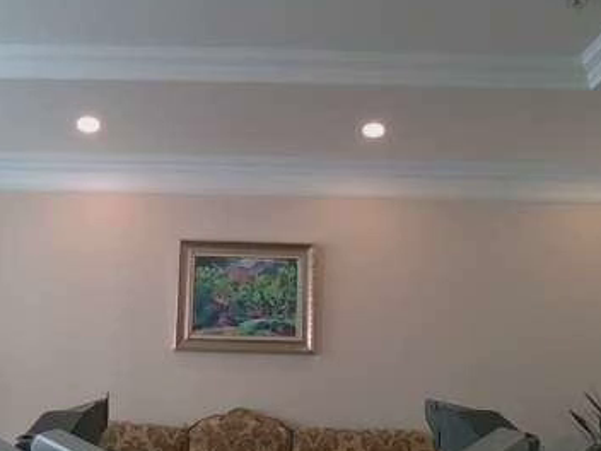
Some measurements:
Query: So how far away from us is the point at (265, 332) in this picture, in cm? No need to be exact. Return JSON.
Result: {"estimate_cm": 373}
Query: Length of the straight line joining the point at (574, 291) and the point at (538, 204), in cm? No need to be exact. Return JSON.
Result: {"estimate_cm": 55}
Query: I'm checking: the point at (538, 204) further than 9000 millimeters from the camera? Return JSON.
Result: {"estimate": false}
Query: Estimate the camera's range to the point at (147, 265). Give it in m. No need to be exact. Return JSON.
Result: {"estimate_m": 3.78}
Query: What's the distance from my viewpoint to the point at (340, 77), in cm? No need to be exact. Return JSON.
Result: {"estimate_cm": 312}
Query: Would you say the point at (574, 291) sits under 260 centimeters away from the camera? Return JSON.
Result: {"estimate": false}
